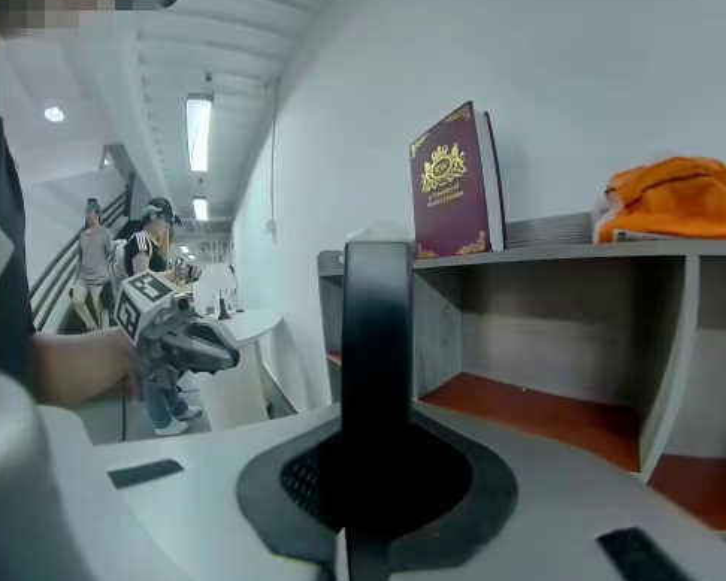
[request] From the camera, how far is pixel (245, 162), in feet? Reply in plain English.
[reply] That's 7.9 feet.
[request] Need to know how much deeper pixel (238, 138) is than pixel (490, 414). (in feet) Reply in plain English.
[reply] Something like 6.1 feet.
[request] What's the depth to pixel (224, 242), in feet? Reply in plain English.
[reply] Depth: 12.1 feet.
